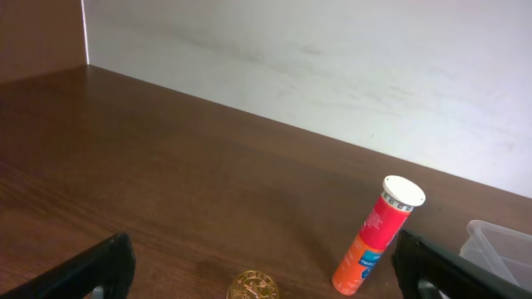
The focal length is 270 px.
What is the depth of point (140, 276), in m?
0.248
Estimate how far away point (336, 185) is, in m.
0.455
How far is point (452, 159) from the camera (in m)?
0.588
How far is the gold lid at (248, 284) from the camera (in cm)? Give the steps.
Real size: about 4.4 cm
Opposite edges: (231, 284), (275, 284)
Size in the image = 275 - 231 = 44 px
Depth = focal length * real size / size in the image = 270 * 4.4 / 44 = 27.0 cm
